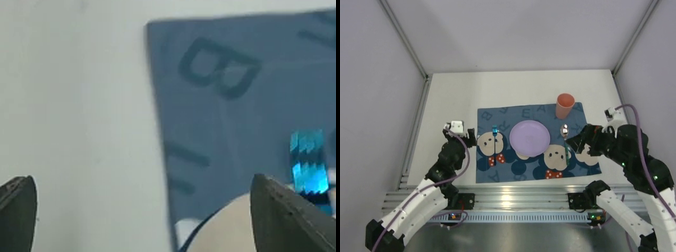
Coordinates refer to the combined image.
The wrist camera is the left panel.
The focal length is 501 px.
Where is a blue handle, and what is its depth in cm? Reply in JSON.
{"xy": [308, 165], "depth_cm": 32.5}
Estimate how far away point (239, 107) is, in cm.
35.3
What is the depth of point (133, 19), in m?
0.40
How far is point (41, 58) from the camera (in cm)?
38.3
